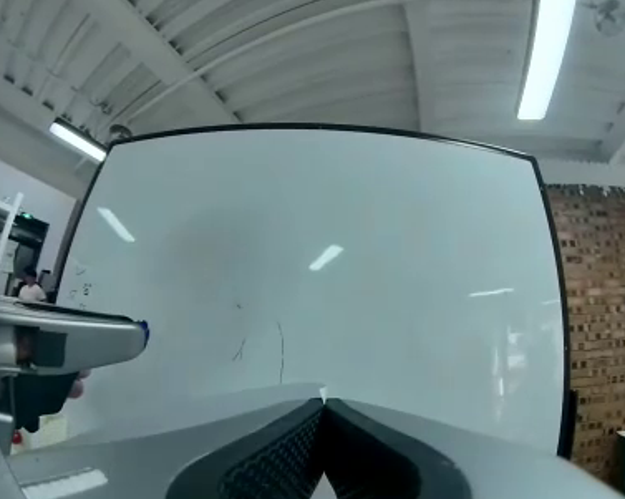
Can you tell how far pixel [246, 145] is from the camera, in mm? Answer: 564 millimetres
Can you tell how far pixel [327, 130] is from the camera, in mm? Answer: 559 millimetres
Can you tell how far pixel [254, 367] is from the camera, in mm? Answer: 385 millimetres
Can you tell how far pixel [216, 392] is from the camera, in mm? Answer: 372 millimetres
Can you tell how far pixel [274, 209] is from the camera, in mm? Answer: 490 millimetres
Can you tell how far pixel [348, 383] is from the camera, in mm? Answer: 365 millimetres
